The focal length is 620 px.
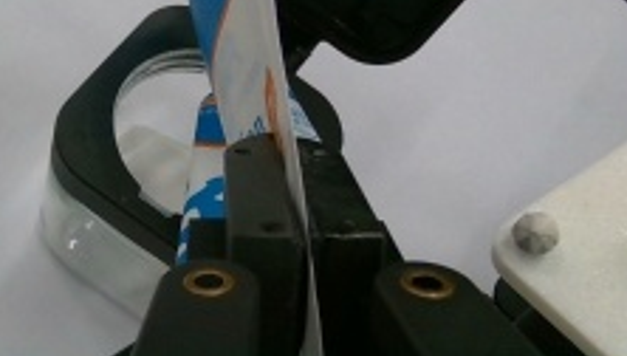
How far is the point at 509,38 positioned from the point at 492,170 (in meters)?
0.100

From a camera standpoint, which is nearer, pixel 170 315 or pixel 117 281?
pixel 170 315

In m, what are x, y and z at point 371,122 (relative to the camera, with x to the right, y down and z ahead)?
(0.028, -0.028, 0.317)

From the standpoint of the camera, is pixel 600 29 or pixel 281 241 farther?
pixel 600 29

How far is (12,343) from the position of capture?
0.660 feet

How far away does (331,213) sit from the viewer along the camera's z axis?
9.0 centimetres

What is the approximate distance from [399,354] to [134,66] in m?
0.132

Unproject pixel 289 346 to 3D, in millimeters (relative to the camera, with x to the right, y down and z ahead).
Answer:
(-4, 23, 85)

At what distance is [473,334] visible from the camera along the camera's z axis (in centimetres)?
6.8

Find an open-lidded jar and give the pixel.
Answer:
(184, 142)

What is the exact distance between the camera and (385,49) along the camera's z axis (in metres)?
0.195

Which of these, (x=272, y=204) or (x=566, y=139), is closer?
(x=272, y=204)

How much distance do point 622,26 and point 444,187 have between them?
22.1 centimetres

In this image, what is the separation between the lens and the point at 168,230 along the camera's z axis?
15.8 cm

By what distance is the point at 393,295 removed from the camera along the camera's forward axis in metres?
0.075

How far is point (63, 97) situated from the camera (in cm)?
24.8

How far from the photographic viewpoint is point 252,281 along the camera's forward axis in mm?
75

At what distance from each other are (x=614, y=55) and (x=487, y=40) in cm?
10.4
